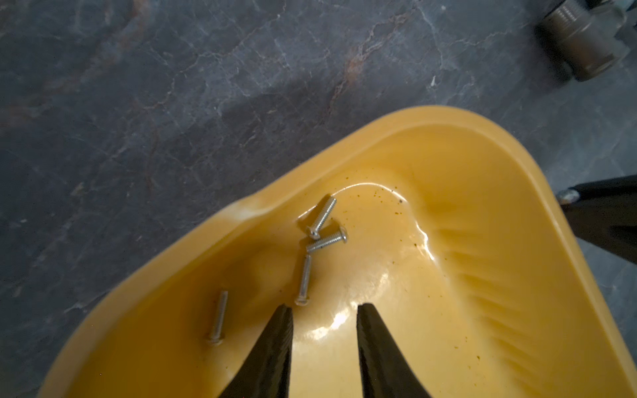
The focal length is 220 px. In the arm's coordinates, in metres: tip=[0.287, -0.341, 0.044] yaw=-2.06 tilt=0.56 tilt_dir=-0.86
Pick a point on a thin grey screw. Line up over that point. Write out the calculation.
Thin grey screw: pixel (313, 230)
Going straight down, the gripper lands at: (309, 295)
Offset right in the image ~ 0.002 m
Offset up in the image ~ 0.033 m
Image right, in the arm's axes = (cos(yaw), sin(yaw)) = (cos(-2.06), sin(-2.06)) = (-0.470, -0.883)
Image up, in the arm's axes = (-sin(yaw), cos(yaw)) = (0.883, -0.470)
Move = offset right * image right + offset up * image up = 0.002 * (-0.470, -0.883) + 0.033 * (0.883, -0.470) = (0.028, -0.017) m
Target = tip + move = (0.287, -0.341) + (0.028, -0.017) = (0.315, -0.358) m
Length of the move = sqrt(0.028**2 + (-0.017)**2) = 0.033 m
Lined up before moving (within 0.02 m)? 0.033 >= 0.02, so no
